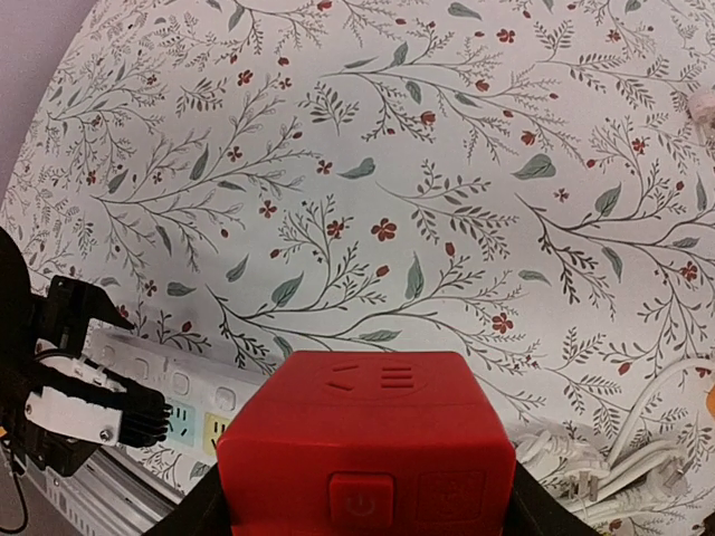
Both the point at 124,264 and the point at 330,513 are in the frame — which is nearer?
the point at 330,513

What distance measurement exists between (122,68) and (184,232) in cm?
25.7

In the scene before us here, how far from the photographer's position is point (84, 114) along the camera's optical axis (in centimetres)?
36.3

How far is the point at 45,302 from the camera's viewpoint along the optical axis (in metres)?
0.190

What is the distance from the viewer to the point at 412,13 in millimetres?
286

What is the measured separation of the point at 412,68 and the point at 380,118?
0.054 m

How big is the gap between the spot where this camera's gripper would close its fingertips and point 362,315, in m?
0.173

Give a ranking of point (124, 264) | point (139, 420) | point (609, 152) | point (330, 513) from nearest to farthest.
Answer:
point (330, 513), point (139, 420), point (609, 152), point (124, 264)

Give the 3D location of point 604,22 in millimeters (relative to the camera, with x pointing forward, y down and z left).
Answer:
(250, -223, -226)

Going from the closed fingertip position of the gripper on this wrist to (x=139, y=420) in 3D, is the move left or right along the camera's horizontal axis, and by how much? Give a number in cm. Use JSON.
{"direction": "left", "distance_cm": 12.4}

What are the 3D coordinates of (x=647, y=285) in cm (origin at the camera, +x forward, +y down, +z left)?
(22.4, 1.4, -21.1)

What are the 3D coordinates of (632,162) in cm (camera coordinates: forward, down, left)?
(23.6, -8.0, -21.2)

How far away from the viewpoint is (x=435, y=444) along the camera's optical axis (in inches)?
2.51

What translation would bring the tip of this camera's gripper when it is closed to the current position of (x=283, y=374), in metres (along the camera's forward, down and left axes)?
(0.009, -0.022, 0.023)

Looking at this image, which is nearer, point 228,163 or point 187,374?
point 187,374

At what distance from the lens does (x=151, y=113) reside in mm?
333

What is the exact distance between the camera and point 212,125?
1.025 feet

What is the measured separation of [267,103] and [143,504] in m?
0.402

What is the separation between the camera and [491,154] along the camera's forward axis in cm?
25.9

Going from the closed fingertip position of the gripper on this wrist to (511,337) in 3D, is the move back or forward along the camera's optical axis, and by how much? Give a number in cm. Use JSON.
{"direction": "forward", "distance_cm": 14.9}

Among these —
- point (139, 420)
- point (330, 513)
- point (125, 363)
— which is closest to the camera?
point (330, 513)

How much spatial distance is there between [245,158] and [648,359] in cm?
35.5

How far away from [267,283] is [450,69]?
0.731ft

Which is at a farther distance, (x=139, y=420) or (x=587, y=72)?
(x=587, y=72)

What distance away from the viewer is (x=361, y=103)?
0.285m

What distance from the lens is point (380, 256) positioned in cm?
26.8

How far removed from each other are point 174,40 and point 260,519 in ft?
1.488
